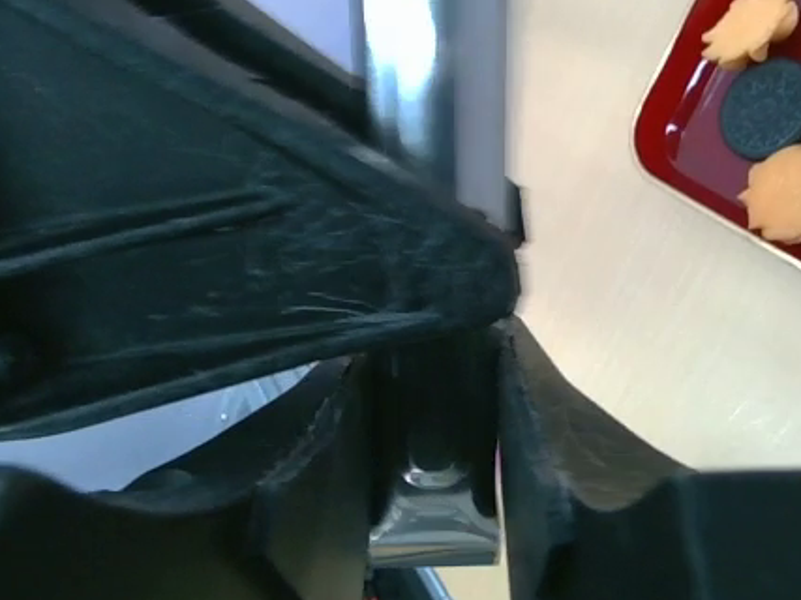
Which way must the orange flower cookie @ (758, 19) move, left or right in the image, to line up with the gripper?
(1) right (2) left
2
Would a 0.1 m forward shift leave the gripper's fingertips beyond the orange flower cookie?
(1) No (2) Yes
1
